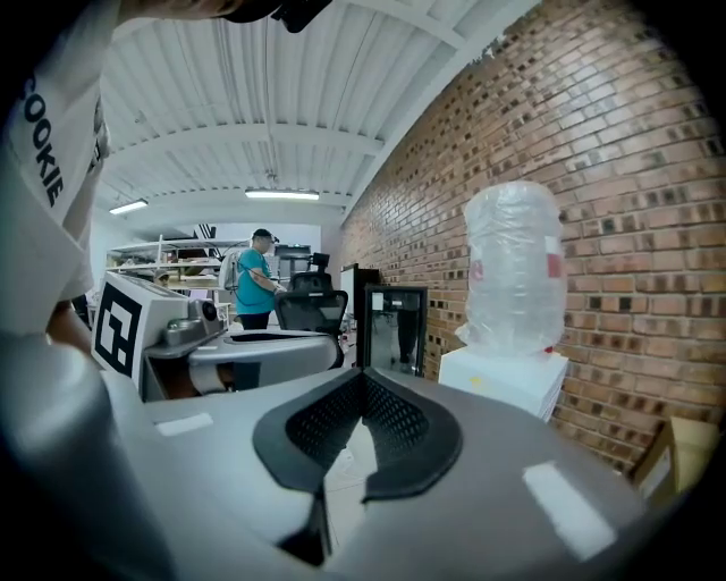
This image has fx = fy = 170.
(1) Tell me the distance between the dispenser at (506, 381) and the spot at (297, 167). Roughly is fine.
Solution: 3091 millimetres
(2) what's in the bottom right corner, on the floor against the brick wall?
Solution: a cardboard box
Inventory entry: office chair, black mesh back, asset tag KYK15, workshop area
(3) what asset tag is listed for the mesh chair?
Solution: KYK15
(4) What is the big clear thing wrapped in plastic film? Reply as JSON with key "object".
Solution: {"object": "water bottle"}
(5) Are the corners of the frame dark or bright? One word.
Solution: dark
